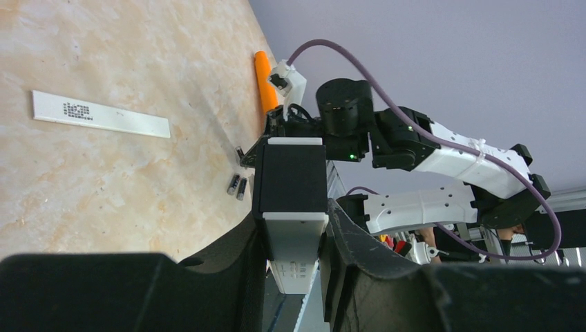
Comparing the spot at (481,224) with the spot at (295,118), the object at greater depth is the spot at (481,224).
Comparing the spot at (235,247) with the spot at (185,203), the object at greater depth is the spot at (185,203).
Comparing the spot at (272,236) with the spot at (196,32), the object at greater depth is the spot at (196,32).
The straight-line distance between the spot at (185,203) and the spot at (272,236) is 337mm.
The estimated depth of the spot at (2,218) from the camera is 240mm.
